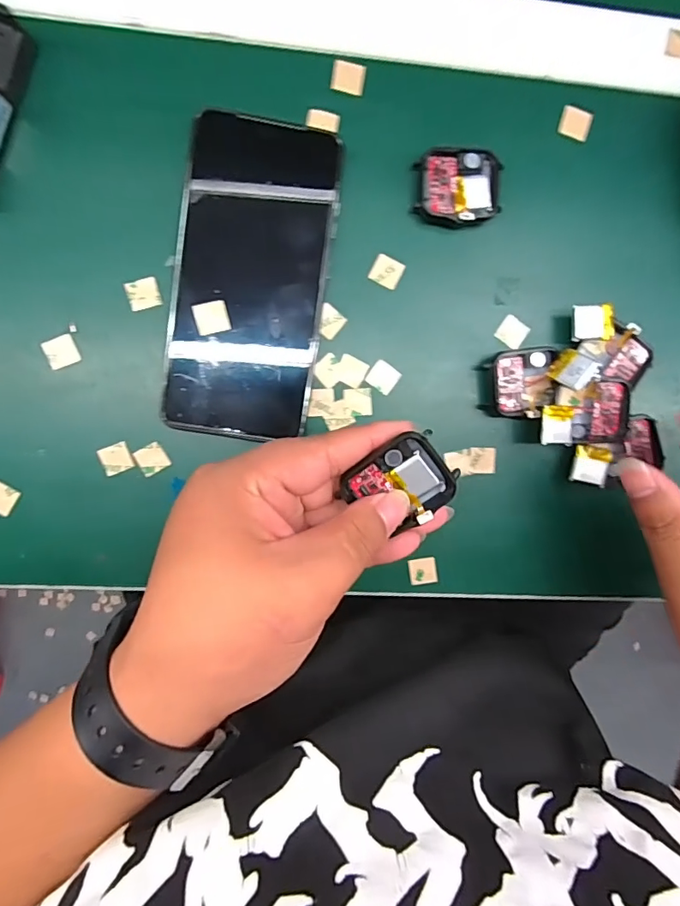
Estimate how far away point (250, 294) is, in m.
0.256
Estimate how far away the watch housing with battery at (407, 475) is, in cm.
21.0
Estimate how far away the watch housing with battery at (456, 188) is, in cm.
27.0
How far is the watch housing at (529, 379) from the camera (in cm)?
28.1
